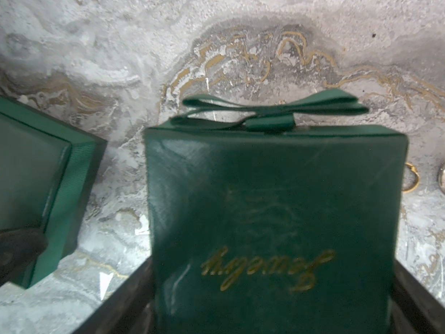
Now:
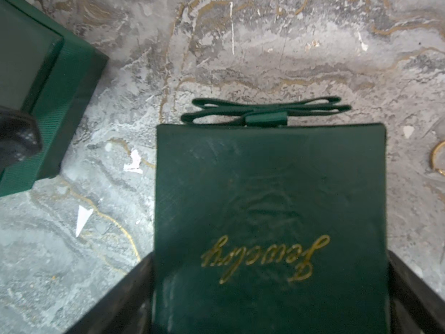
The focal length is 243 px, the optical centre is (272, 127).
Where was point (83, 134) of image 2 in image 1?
[93, 210]
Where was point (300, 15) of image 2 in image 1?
[266, 81]
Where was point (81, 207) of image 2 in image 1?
[101, 273]
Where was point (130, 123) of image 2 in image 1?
[134, 193]
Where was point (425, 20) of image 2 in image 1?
[364, 72]
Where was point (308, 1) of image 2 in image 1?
[270, 69]
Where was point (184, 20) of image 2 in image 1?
[169, 98]
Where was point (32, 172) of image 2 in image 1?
[58, 254]
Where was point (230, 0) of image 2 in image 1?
[205, 76]
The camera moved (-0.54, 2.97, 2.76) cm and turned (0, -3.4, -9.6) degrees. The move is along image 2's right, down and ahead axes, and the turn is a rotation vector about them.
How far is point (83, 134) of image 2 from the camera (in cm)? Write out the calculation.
Match in image 1: (93, 210)
Lens distortion: small, but non-square pixels can throw off triangulation
Depth by eye ~ 15.2 cm
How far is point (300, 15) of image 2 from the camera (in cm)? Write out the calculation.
Match in image 1: (266, 81)
Lens distortion: small, but non-square pixels can throw off triangulation
Depth by eye ~ 13.4 cm
